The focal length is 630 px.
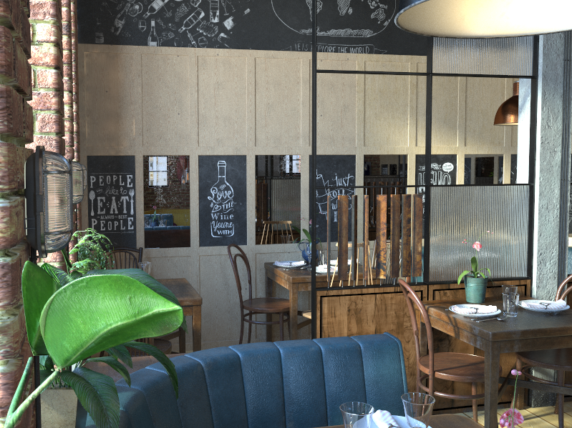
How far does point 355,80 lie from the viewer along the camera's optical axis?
219 inches

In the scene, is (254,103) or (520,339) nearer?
(520,339)

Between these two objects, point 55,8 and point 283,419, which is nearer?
point 55,8

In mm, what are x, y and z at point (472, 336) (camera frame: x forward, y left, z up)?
(3341, -956, -635)

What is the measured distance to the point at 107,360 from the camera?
5.27ft

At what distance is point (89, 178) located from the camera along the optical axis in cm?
494

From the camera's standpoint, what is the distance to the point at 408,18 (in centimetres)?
151

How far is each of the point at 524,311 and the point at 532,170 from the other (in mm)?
945

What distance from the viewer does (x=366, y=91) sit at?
5.60m

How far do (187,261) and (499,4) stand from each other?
156 inches

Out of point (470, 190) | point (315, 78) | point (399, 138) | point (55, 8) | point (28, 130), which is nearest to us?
point (28, 130)

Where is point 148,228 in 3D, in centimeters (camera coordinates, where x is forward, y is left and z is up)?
(511, 113, -12)

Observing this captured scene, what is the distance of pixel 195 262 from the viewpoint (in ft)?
17.2

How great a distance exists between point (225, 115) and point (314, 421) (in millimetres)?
3265

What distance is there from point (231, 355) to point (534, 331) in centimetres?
166

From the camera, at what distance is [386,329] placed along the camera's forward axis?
385 cm

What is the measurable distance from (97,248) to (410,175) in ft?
9.91

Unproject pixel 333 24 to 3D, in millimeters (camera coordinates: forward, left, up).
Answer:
(5484, -405, 1637)

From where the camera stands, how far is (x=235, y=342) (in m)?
5.39

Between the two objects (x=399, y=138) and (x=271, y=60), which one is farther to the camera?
(x=399, y=138)

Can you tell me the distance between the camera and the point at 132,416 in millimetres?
1897

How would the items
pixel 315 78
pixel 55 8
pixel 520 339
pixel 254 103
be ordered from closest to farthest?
pixel 55 8, pixel 520 339, pixel 315 78, pixel 254 103

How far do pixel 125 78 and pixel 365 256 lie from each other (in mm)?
2519
